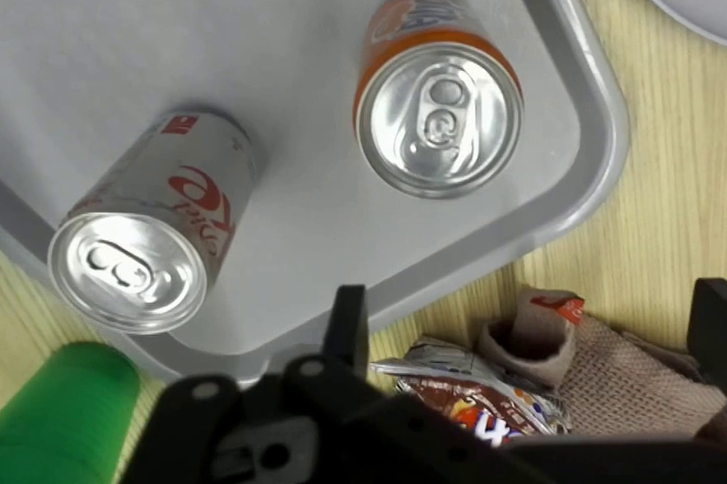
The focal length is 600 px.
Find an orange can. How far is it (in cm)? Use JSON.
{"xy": [438, 105], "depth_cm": 19.0}
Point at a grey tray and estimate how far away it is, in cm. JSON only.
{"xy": [50, 44], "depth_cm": 27.3}
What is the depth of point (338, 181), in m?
0.315
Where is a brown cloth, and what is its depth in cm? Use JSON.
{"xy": [628, 383], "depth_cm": 35.7}
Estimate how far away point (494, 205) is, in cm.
32.7
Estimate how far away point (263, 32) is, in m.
0.274
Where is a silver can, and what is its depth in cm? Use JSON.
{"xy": [142, 241], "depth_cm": 20.9}
